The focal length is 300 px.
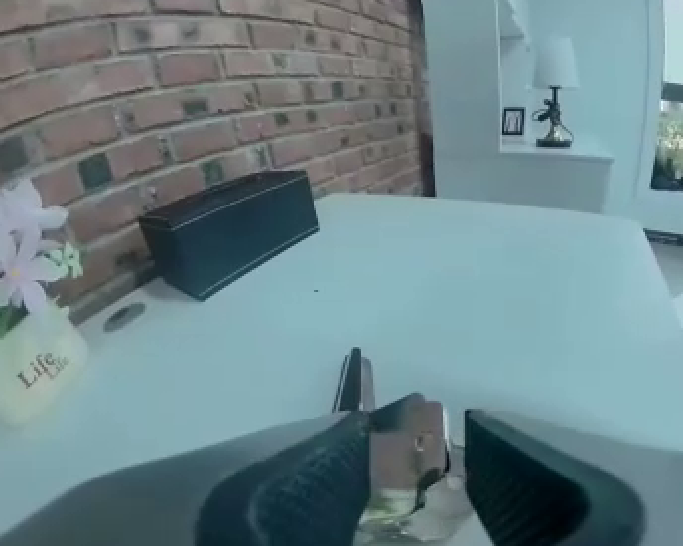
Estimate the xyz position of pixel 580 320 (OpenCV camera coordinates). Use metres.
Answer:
(0.190, 0.042, 0.189)

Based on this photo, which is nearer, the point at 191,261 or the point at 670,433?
the point at 670,433

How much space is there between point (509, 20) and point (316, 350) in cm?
136.4

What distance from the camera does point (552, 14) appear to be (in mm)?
1137

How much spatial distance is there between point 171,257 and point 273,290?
124 mm

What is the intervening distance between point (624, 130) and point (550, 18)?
2.802ft

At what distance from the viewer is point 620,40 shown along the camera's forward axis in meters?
0.972

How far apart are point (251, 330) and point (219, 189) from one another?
8.74 inches

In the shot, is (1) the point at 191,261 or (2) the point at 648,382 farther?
(1) the point at 191,261

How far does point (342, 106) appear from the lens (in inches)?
26.92

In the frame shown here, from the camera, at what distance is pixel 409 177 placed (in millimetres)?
1002

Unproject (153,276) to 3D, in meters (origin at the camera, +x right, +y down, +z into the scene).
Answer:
(-0.290, 0.008, 0.444)

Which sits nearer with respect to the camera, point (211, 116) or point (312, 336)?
point (312, 336)

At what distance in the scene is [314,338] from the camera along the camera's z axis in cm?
24.9

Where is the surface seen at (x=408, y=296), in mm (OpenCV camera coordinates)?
(61, 23, 273)

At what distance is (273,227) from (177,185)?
195 millimetres

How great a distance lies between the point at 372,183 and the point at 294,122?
1.044 ft

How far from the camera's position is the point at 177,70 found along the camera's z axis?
0.398 m

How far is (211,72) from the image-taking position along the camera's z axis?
1.436 feet

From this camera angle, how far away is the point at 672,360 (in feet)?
0.417

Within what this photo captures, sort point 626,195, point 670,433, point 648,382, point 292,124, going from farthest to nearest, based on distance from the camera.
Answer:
point 626,195, point 292,124, point 648,382, point 670,433

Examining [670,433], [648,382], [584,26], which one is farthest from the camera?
[584,26]

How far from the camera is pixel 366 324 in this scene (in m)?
0.251
